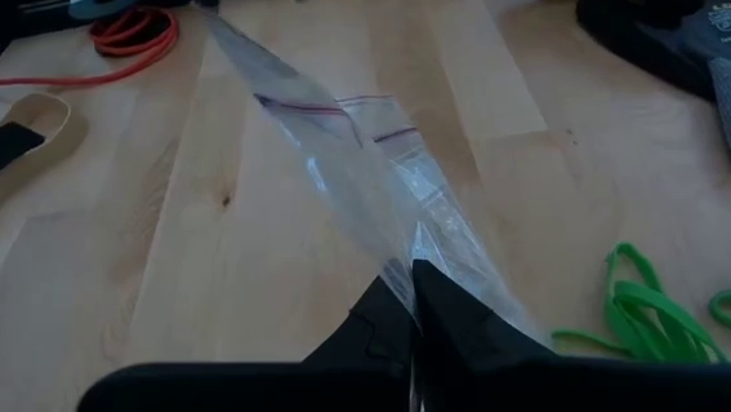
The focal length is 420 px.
[request] How much farther than the spot at column 163, row 164 is the spot at column 410, row 18 from the camera? Report lengths in mm. Digits only.
[reply] 56
[request] Guess how far the spot at column 711, row 345 is from the lens. Report lengths in mm. Digits only.
[reply] 128
[request] Say the depth of the spot at column 52, row 385. Report lengths in mm. Digits only.
[reply] 178
[request] what's the real distance the spot at column 711, row 345 to the spot at column 163, row 164
Report lengths in mm. Digits only.
[reply] 270
[request] Estimate the distance from the camera to the spot at column 219, row 311. Report lengths in mm. Digits only.
[reply] 187
[request] Tell me the distance from the viewpoint to the spot at column 669, row 39. Report lengths in mm. Digits only.
[reply] 234
[request] Give me the range from the camera to the spot at column 174, row 120. Report lengths in mm. Digits only.
[reply] 278
